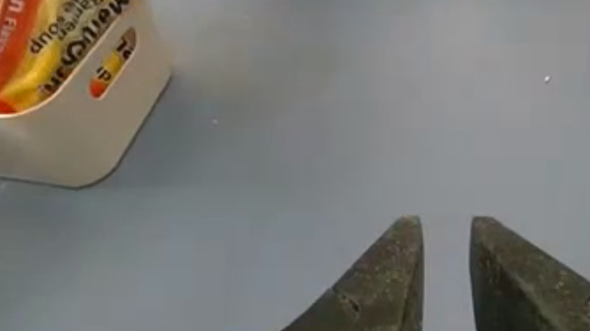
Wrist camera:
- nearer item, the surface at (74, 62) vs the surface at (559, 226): the surface at (559, 226)
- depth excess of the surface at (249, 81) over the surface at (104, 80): 6 centimetres
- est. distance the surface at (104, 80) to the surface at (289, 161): 12 centimetres
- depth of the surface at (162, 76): 44 centimetres
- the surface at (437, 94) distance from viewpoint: 39 centimetres
